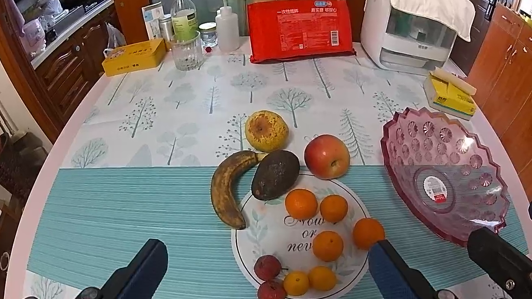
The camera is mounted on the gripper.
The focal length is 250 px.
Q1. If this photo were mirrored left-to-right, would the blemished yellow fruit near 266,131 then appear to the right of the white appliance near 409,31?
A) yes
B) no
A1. A) yes

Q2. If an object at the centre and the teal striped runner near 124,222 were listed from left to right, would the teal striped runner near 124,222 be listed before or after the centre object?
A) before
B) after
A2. A) before

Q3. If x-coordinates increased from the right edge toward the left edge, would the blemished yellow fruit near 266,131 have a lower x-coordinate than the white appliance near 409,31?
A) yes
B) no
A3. B) no

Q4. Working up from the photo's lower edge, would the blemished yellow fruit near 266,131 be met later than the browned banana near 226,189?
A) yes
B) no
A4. A) yes

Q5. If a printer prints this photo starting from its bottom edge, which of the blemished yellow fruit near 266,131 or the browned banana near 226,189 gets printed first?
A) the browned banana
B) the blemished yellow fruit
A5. A) the browned banana

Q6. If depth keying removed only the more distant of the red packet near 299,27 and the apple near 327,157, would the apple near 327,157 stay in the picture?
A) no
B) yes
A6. B) yes

